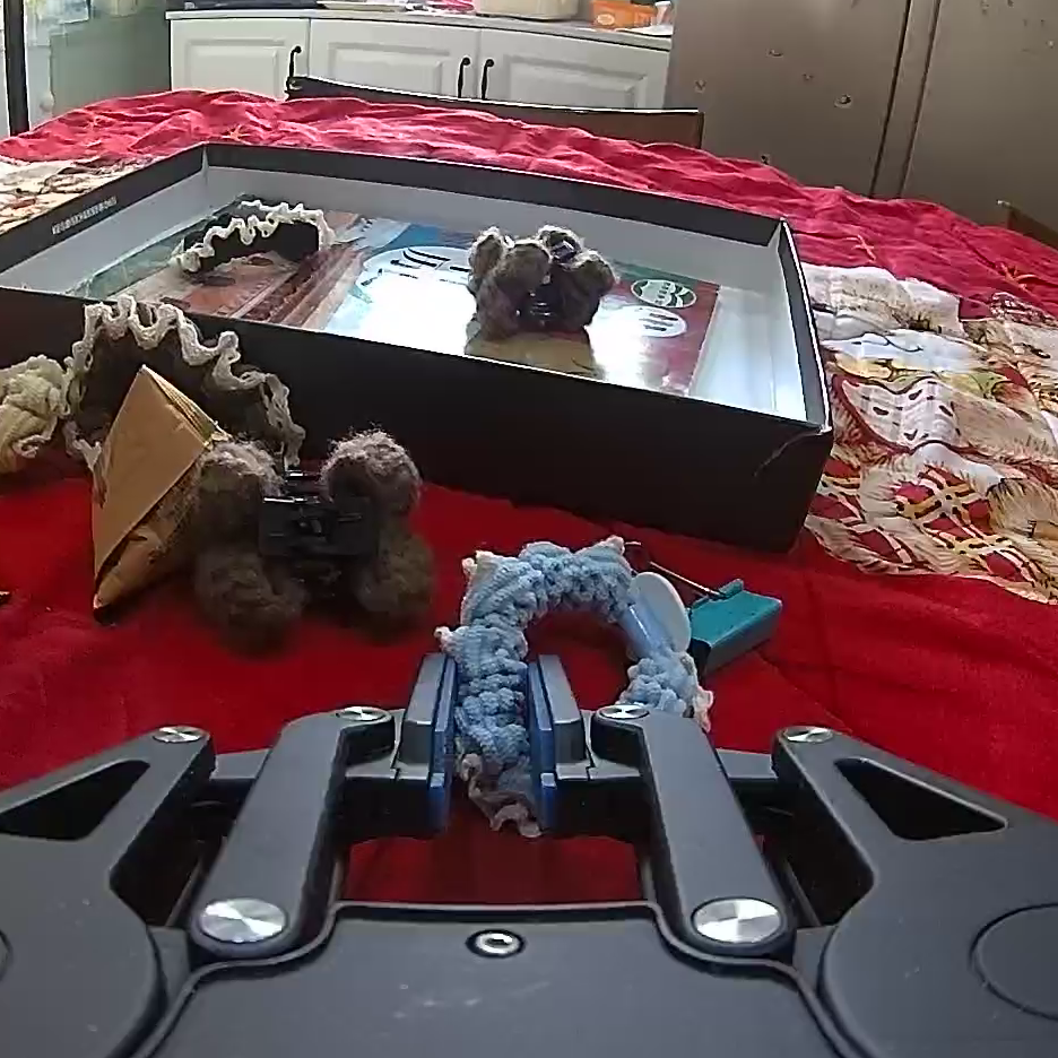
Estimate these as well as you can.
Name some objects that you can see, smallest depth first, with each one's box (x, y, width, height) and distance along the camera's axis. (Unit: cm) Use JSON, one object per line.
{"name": "brown fuzzy hair clip", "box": [190, 431, 244, 219], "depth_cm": 18.1}
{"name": "teal plastic object", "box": [688, 580, 94, 100], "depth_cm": 18.9}
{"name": "brown fuzzy hair clip", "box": [468, 226, 148, 113], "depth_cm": 31.7}
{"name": "wooden chair", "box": [287, 76, 416, 72], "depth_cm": 77.3}

